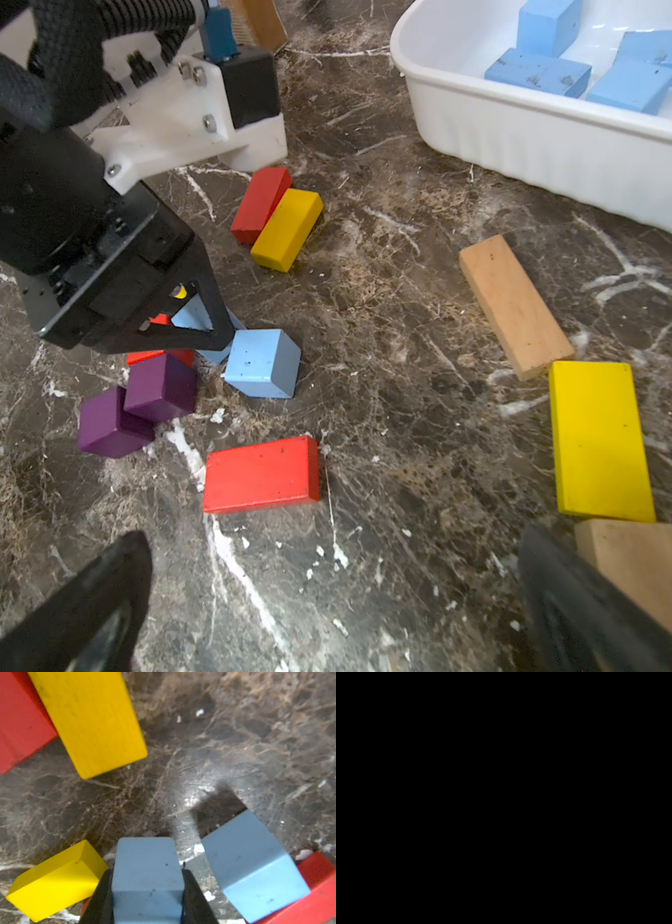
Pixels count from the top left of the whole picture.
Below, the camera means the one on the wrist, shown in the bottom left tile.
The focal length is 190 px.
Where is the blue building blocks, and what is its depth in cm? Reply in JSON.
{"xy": [146, 859], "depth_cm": 8.9}
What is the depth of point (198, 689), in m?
0.079
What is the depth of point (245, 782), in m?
0.095
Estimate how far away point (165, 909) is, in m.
0.080
